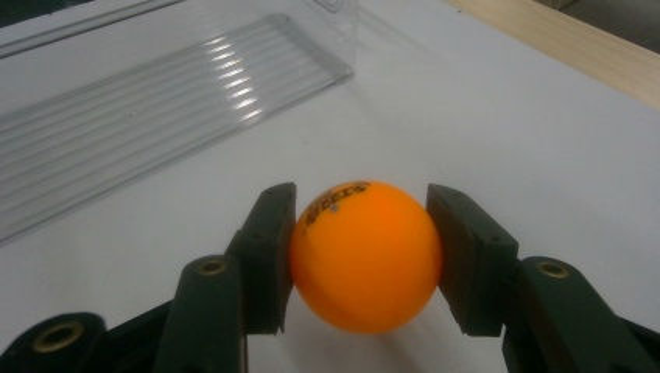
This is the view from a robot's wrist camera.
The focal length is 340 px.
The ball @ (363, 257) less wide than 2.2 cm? Nope.
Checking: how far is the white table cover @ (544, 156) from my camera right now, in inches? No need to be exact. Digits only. 7
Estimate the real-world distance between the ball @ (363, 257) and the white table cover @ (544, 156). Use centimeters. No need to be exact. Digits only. 15
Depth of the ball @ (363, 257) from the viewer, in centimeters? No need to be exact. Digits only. 7
